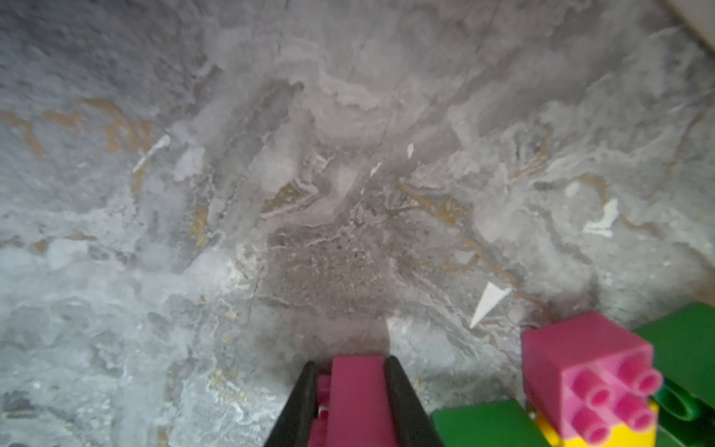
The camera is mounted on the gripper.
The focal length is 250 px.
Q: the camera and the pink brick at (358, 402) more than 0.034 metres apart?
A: yes
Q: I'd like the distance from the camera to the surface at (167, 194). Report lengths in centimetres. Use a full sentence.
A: From the viewpoint of this photo, the surface at (167, 194) is 7.5 centimetres away.
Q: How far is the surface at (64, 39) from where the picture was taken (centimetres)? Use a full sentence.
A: The z-distance from the camera to the surface at (64, 39) is 6.3 centimetres.
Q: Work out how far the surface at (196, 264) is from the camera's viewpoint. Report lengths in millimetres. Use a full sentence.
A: From where the picture was taken, the surface at (196, 264) is about 82 millimetres away.
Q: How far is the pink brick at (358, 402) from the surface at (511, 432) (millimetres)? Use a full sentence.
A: As the crow flies, the pink brick at (358, 402) to the surface at (511, 432) is 69 millimetres.
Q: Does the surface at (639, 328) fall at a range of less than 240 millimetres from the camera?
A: yes
